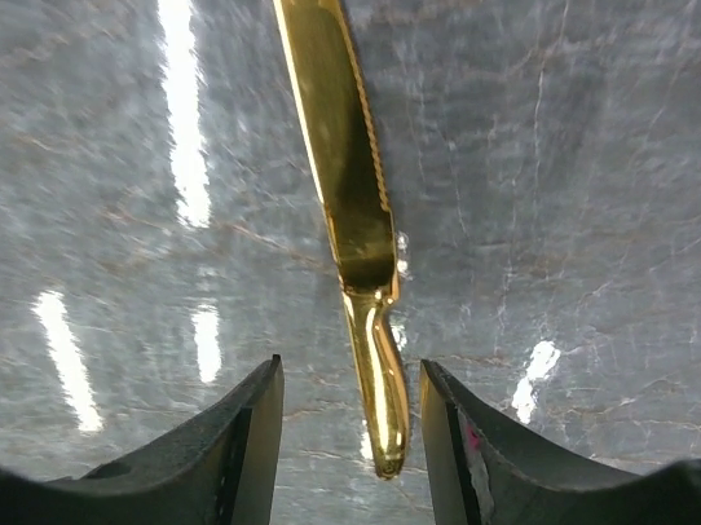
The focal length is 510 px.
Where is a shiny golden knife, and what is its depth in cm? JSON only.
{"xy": [329, 92], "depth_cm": 12.8}
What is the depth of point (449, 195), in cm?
14.7
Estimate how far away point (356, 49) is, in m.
0.124
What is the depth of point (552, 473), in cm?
7.0
